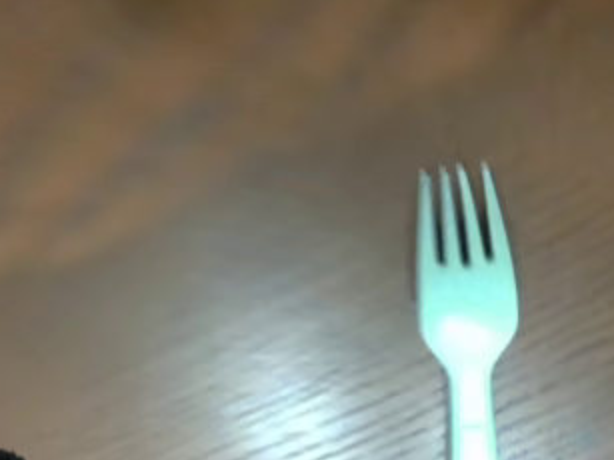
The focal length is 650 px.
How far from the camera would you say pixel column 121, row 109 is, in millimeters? The depth is 173 mm.
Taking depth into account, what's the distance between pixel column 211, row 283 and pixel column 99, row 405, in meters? Best guess: 0.056 m.
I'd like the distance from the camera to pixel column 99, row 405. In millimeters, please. Maybe 199 mm.
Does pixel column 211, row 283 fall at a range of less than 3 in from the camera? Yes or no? No.
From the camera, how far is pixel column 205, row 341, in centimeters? I'd say 19.0 cm.
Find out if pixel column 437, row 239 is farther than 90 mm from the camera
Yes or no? Yes.
